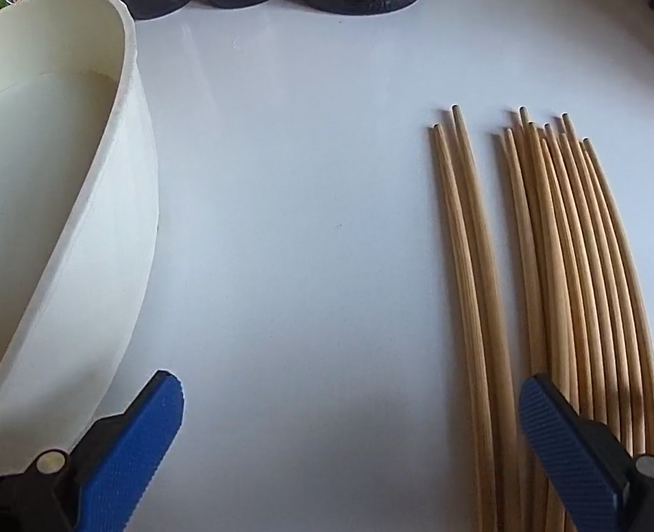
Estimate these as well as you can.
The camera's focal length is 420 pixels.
What's the depth to point <178, 308>? A rough figure will do. Tell me briefly.
Answer: That's 7 inches.
Does point <51, 268> or point <166, 96> sit farther from the camera? Tell me briefly.
Answer: Point <166, 96> sits farther back.
Does the camera see point <286, 432> at a greater distance than point <575, 7>?
Answer: nope
Check whether the distance from the camera to point <329, 359> is below 9 inches.
Answer: yep
